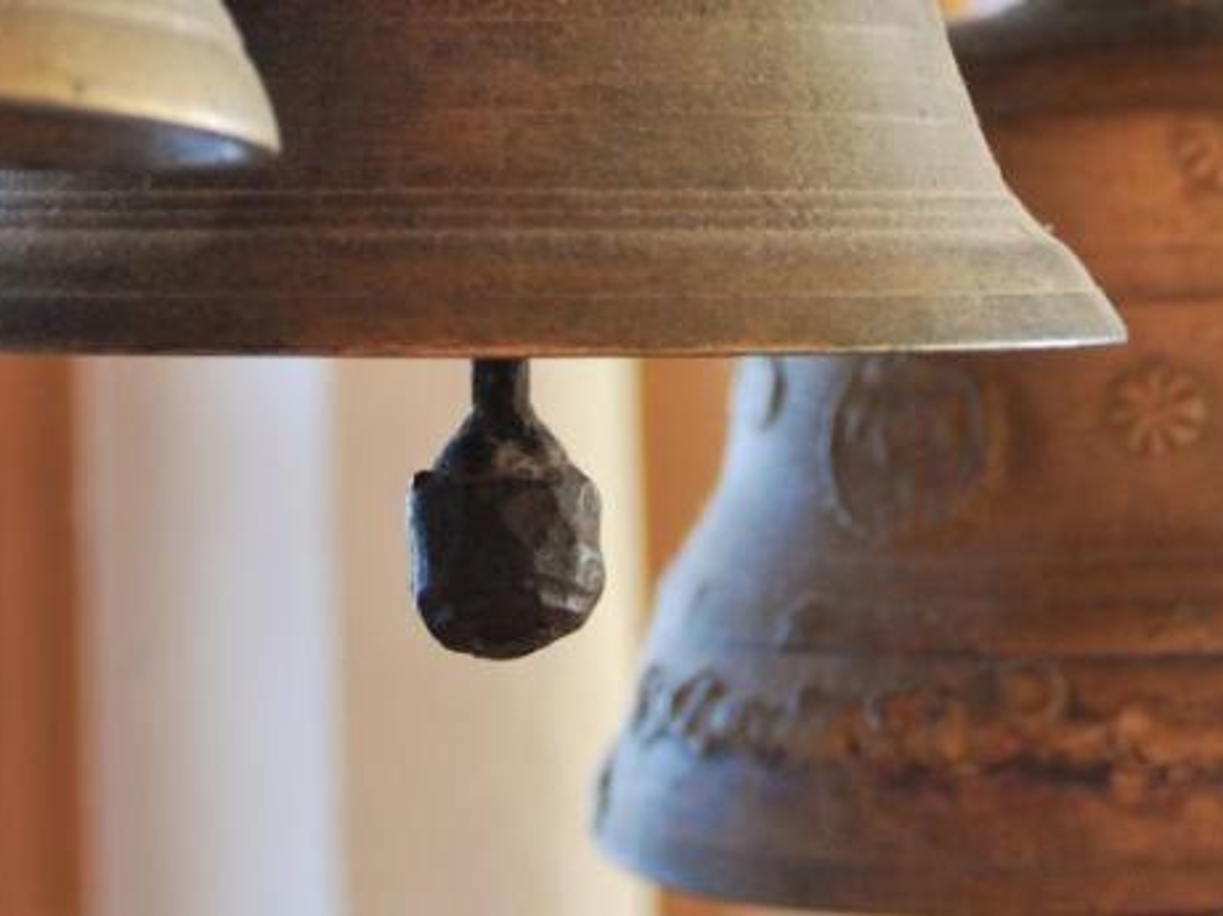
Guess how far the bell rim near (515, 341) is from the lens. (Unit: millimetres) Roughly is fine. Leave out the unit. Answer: 855
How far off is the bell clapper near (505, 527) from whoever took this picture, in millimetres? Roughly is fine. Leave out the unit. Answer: 912
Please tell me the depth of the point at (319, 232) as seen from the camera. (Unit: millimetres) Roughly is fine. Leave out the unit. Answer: 873
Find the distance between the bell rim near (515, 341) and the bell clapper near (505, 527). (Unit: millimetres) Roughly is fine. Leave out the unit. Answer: 64
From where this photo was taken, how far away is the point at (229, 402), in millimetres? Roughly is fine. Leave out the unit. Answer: 1502
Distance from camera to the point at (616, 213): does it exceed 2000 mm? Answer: no
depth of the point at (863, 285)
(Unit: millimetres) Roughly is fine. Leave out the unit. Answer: 877
